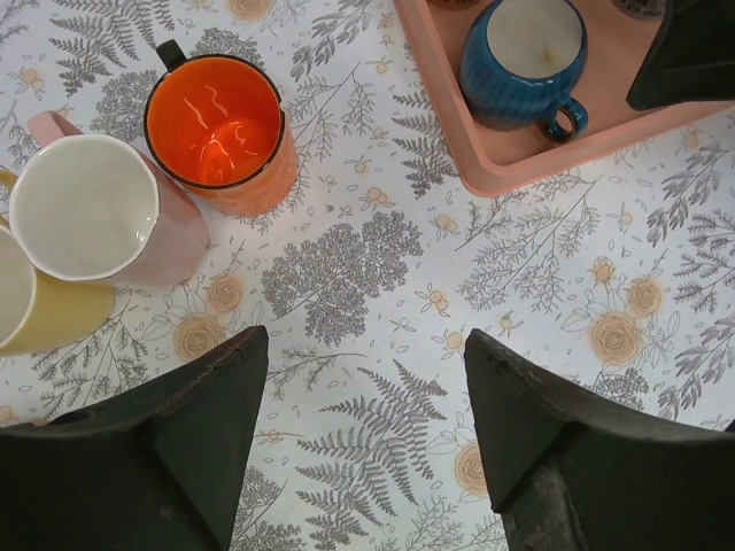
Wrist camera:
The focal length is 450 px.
Is the gripper's aim off the pink tray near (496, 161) by no more than 2 inches? Reply YES or NO.
Answer:
NO
Is the gripper's aim off the orange mug near (218, 131) by no more than 2 inches? Reply YES or NO.
Answer:
NO
How far does the hand need to go straight ahead to be even with the pink tray in inches?
Answer:
8.4 inches
How far ahead of the fingertips, in the direction they point, is the orange mug near (218, 131) in inches?
Answer:
9.2 inches
